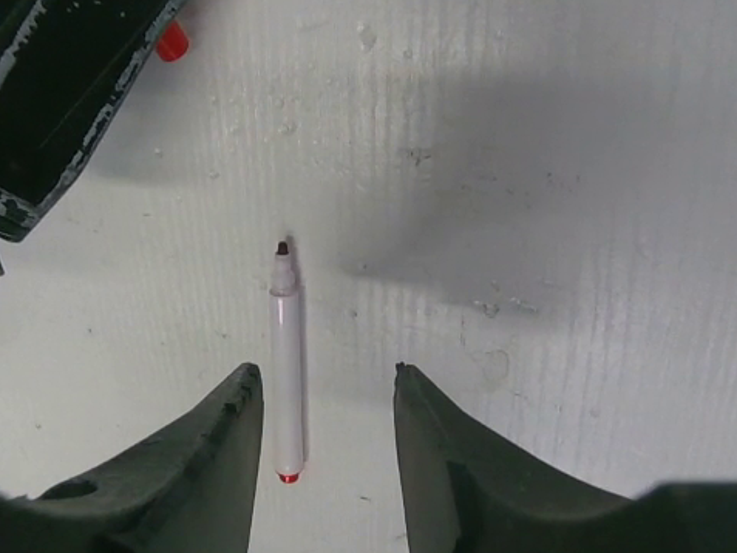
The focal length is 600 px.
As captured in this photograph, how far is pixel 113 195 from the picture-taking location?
0.190 meters

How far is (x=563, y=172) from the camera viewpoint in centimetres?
15.3

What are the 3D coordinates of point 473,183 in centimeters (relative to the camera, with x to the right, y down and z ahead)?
(2.7, -2.4, 15.9)

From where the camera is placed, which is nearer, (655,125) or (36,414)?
(655,125)

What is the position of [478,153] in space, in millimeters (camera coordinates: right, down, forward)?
(28, -31, 156)

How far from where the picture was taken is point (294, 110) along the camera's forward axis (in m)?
0.165

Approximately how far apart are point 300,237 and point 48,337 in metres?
0.115

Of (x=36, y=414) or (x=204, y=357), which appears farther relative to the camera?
(x=36, y=414)

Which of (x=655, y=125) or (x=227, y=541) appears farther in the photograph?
(x=655, y=125)

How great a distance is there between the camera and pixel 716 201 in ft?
0.479

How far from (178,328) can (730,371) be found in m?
0.165

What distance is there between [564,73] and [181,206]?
0.114m

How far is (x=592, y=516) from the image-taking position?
4.3cm

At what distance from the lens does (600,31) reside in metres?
0.140

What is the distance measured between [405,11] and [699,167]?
7.8cm

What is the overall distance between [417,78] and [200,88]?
0.062 m

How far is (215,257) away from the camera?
18.8cm

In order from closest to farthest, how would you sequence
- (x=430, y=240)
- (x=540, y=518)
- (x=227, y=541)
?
(x=540, y=518) < (x=227, y=541) < (x=430, y=240)

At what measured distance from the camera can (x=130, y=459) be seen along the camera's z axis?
84 mm

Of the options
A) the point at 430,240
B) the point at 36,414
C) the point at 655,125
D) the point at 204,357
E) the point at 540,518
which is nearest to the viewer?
the point at 540,518

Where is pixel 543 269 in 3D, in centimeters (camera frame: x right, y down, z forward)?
(4.6, -0.2, 16.2)

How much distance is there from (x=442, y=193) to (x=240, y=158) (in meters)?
0.059

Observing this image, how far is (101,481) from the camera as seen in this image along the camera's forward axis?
7.4 centimetres
